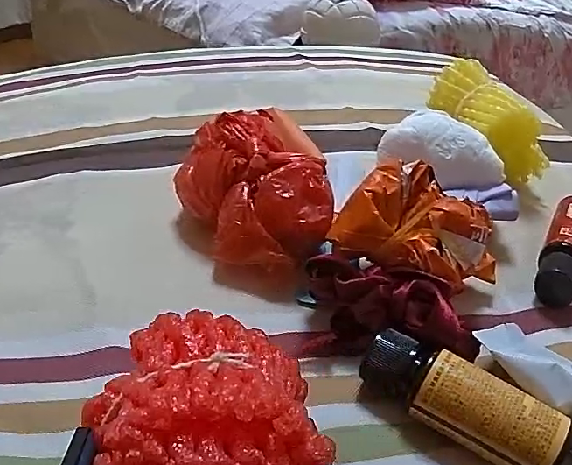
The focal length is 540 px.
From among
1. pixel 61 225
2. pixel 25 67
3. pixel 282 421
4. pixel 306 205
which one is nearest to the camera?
pixel 282 421

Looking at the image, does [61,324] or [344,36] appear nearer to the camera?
[61,324]

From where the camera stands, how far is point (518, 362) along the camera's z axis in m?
0.158

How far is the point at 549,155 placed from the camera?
1.088 feet

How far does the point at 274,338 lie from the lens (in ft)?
0.609

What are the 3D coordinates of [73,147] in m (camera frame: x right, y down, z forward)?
(-0.120, -0.051, 0.288)

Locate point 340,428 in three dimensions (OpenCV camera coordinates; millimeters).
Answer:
(18, 60, 158)

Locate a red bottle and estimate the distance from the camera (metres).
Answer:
[566, 250], 0.213 metres

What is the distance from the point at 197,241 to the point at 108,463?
5.65 inches

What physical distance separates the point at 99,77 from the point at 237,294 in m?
0.257

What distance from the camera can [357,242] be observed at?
0.627ft

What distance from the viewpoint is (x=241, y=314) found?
0.193m

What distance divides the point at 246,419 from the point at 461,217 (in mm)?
124

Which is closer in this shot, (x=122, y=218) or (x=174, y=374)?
(x=174, y=374)

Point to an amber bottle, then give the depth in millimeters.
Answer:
(474,408), 146 millimeters

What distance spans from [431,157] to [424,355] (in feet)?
0.343

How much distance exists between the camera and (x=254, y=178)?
0.690 feet

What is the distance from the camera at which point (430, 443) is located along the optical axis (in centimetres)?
15.6

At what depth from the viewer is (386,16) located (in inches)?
26.57

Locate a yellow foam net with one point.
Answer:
(488, 119)
